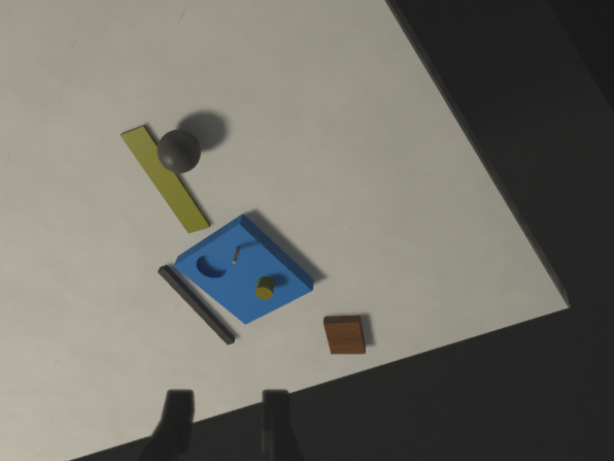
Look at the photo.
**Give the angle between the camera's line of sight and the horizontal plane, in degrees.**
50

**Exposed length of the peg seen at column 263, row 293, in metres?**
0.017

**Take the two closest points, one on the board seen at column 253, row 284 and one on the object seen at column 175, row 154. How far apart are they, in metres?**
0.077

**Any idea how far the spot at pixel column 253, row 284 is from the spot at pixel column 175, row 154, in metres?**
0.187

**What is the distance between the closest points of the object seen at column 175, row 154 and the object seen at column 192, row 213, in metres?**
0.012

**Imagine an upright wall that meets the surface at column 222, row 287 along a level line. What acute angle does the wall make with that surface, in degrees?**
90

